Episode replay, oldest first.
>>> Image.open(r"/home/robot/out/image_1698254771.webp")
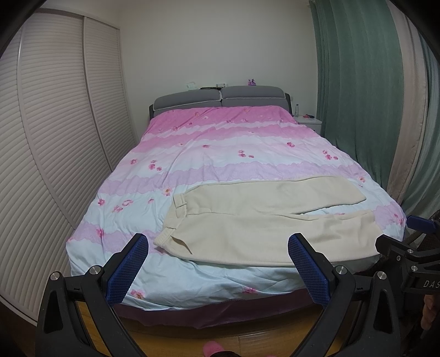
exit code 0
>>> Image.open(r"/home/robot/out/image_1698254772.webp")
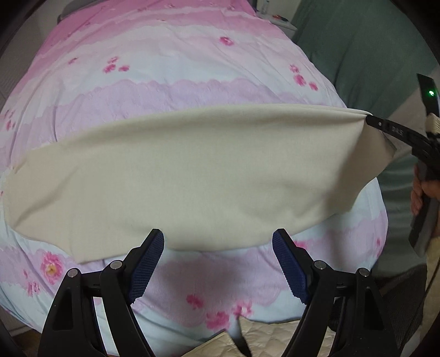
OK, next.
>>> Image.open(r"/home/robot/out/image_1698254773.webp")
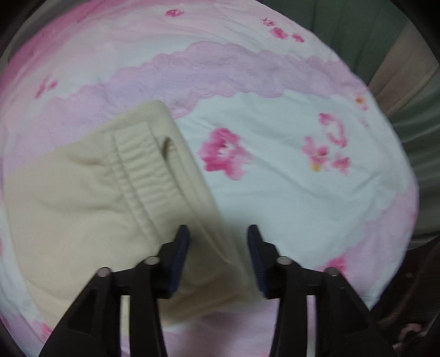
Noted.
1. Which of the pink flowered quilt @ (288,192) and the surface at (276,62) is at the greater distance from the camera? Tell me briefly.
the surface at (276,62)
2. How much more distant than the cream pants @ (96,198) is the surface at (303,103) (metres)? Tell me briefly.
0.11 m more distance.
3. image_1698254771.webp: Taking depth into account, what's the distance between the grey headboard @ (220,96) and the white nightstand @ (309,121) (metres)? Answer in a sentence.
It's about 1.33 m.
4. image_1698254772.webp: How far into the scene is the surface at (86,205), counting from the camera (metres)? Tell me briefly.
Close to 0.24 m.
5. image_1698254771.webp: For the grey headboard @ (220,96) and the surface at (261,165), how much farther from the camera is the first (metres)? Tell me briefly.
1.07 m, approximately.
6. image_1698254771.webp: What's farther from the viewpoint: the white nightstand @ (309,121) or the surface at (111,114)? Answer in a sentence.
The white nightstand @ (309,121) lies farther out.
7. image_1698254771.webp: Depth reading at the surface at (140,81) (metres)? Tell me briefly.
About 1.90 m from the camera.
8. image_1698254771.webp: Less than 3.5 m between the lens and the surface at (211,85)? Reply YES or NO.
YES
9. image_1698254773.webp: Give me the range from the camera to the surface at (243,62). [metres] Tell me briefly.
About 0.22 m.
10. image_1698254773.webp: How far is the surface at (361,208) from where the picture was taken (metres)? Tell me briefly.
0.20 m from the camera.
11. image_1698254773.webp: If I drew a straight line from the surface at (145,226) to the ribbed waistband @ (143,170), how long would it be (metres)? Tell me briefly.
roughly 0.05 m
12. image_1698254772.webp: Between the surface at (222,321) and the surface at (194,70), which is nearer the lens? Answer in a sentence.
The surface at (222,321) is nearer the lens.
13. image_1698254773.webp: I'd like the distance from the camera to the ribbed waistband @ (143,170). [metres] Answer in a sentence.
Its depth is about 0.13 m.
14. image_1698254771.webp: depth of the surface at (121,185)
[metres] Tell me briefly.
About 0.85 m.
